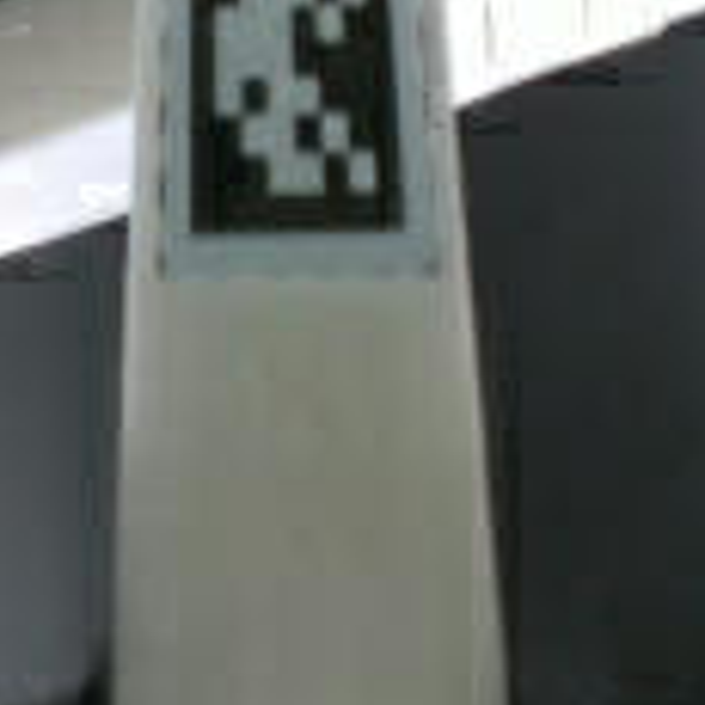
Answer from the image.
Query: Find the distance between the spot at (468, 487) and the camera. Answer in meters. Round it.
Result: Roughly 0.08 meters
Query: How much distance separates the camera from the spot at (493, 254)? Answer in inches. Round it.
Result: Roughly 12 inches
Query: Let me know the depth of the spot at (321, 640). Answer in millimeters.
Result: Roughly 77 millimeters
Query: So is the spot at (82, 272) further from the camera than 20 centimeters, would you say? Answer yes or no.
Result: Yes
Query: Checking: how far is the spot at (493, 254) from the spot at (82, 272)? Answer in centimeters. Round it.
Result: Roughly 12 centimeters
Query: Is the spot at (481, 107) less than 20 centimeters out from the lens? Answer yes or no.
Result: No
